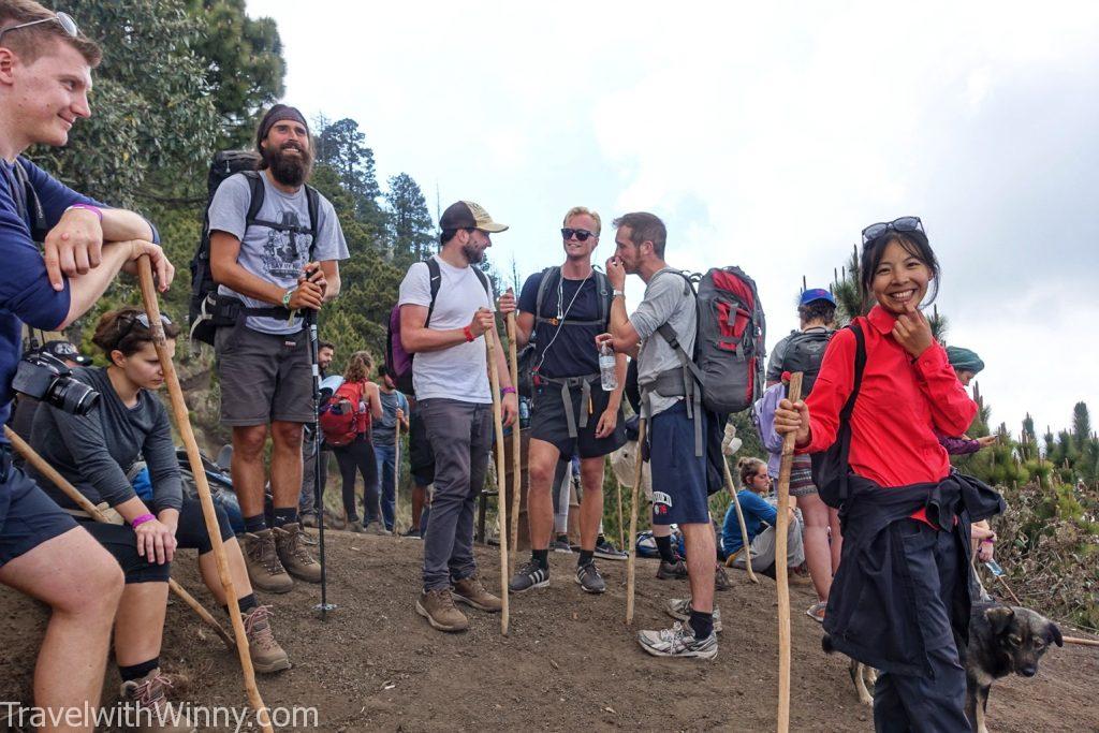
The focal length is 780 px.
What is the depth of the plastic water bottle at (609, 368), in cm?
516.0
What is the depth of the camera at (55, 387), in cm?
253.9
